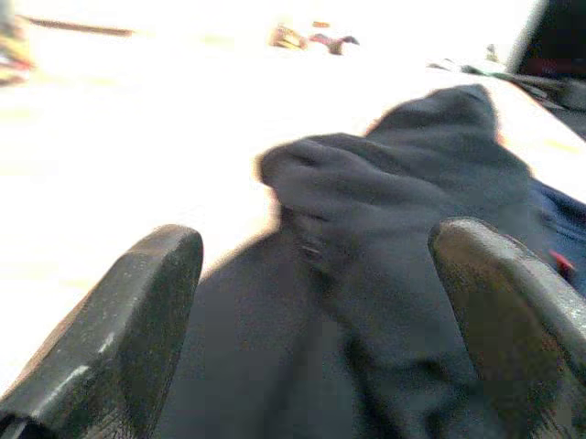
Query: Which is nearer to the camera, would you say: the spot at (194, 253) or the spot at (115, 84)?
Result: spot at (194, 253)
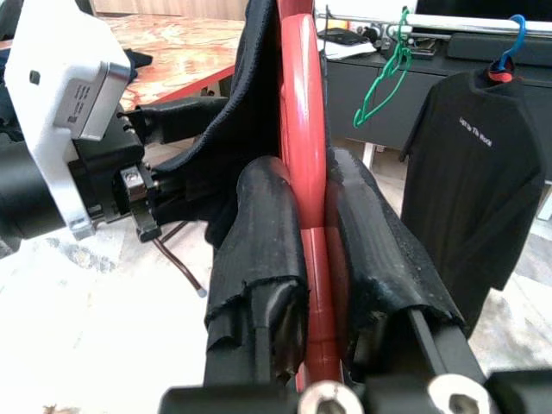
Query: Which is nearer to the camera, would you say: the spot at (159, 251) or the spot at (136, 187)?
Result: spot at (136, 187)
